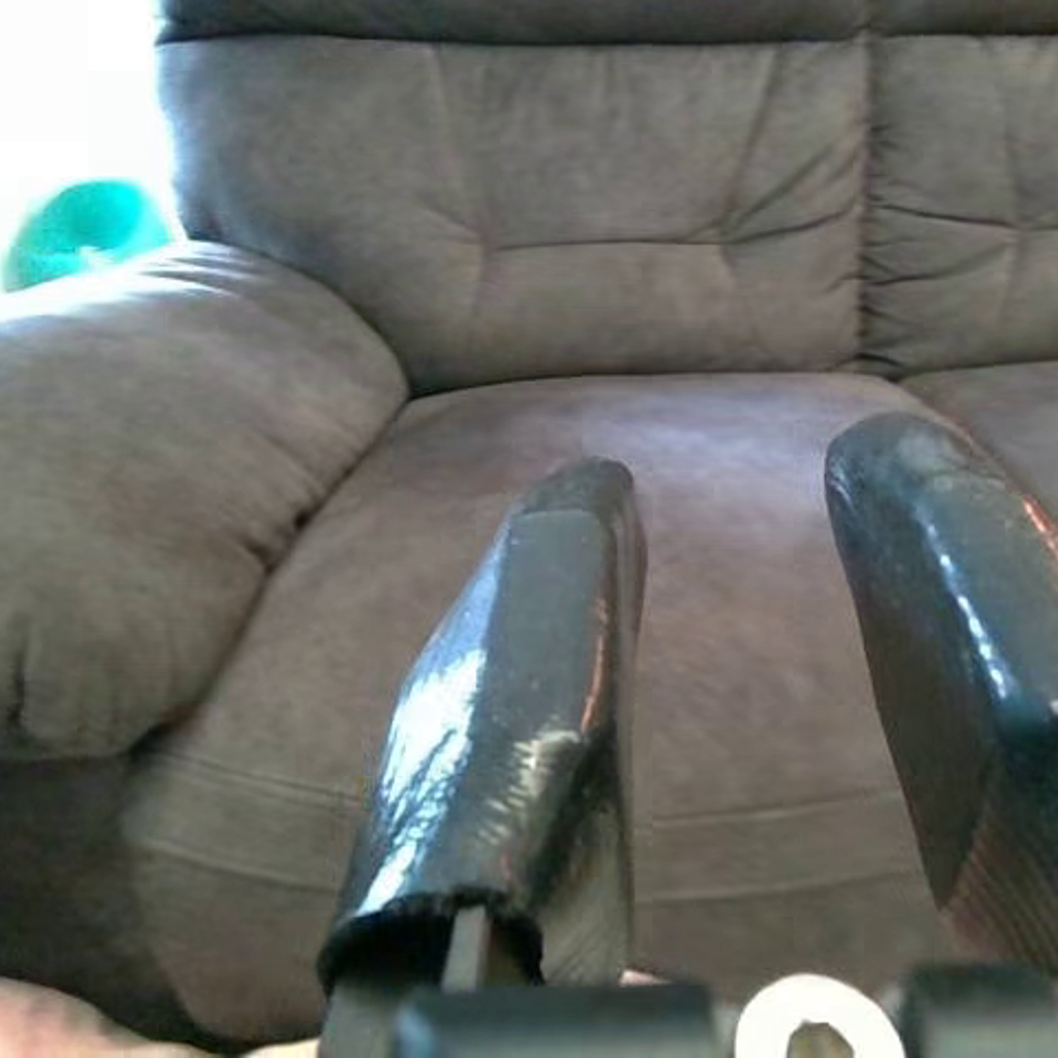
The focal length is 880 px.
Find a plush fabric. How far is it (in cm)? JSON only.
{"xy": [536, 210], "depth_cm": 80.4}
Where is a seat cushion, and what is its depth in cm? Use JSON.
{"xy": [772, 843], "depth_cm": 41.6}
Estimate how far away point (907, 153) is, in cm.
84.9
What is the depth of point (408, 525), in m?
0.529
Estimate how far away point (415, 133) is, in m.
0.790
